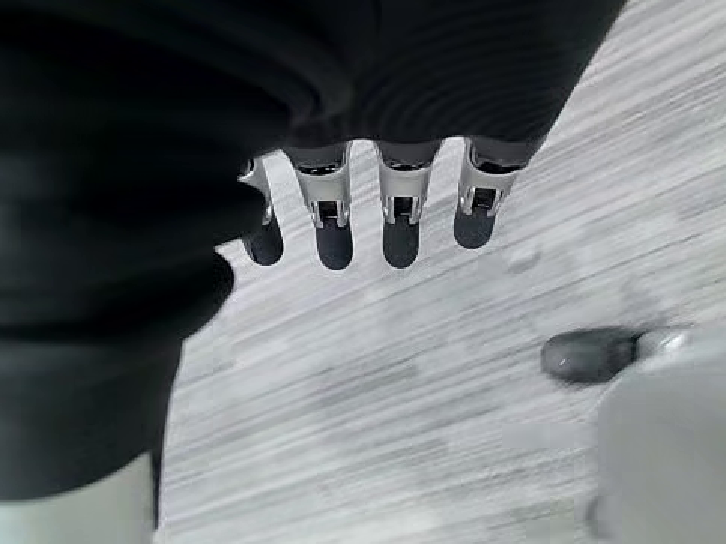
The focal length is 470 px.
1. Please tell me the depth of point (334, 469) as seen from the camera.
Around 651 millimetres.
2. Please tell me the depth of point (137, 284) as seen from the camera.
It's 57 millimetres away.
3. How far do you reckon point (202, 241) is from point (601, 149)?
It's about 587 millimetres.
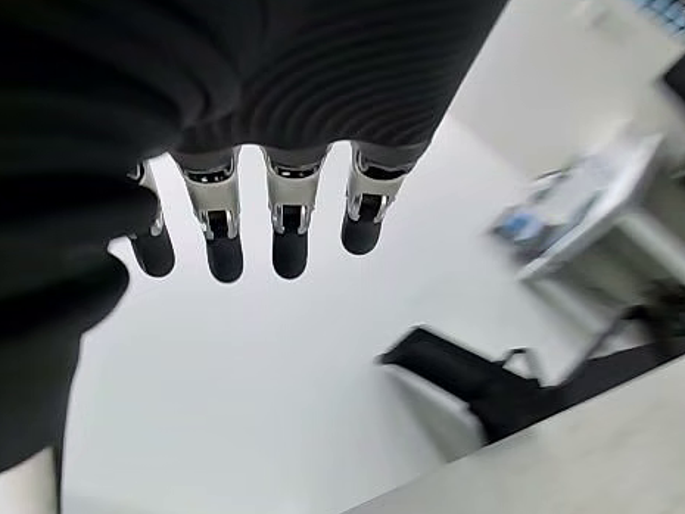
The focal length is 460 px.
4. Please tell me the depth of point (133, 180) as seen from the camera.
Around 62 millimetres.
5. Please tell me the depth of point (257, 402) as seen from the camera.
It's 742 millimetres away.
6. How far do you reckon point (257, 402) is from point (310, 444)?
It's about 113 millimetres.
